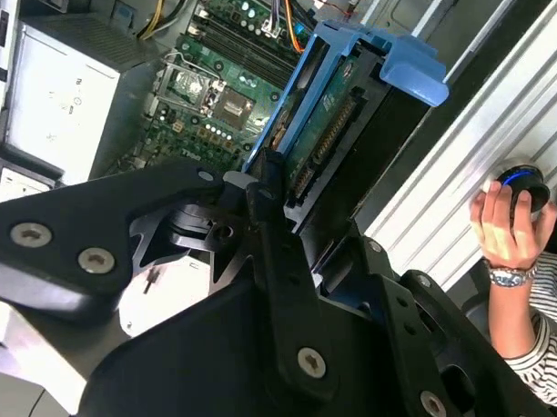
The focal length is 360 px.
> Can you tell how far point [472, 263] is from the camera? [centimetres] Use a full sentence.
The range from the camera to point [472, 263] is 58.6cm.
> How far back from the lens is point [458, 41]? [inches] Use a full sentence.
In camera coordinates, point [458, 41] has a depth of 13.2in.
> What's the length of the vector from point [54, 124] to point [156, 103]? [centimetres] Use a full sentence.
The distance separating point [54, 124] and point [156, 103] is roughly 14.9cm.
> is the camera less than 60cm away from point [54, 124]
Yes
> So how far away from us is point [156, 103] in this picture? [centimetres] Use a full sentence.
Along the camera's viewing axis, point [156, 103] is 44.8cm out.
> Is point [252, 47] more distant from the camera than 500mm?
No
